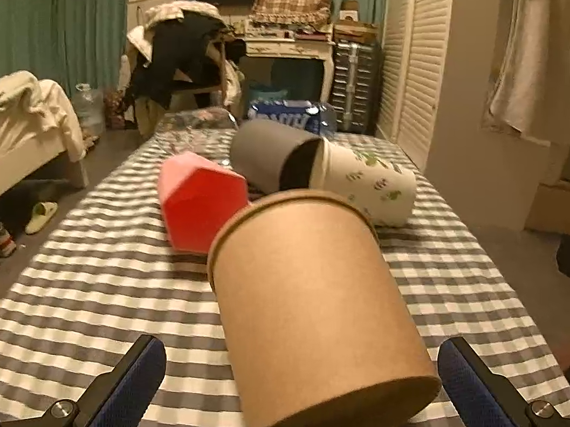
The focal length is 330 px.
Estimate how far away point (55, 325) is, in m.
0.17
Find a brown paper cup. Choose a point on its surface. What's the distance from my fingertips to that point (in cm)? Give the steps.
Where the fingertips would meet: at (300, 331), depth ≈ 13.1 cm
Brown paper cup: at (332, 365), depth ≈ 8.9 cm
Ahead = object depth - fingertip depth = 8.9 - 13.1 = -4.2 cm
Right of the fingertips ≈ 0.9 cm
Down from the fingertips ≈ -0.1 cm
Straight-line distance = √(ahead² + right² + down²) = √((-4.2)² + 0.9² + (-0.1)²) = 4.3 cm
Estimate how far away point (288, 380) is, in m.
0.09
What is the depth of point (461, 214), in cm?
138.5
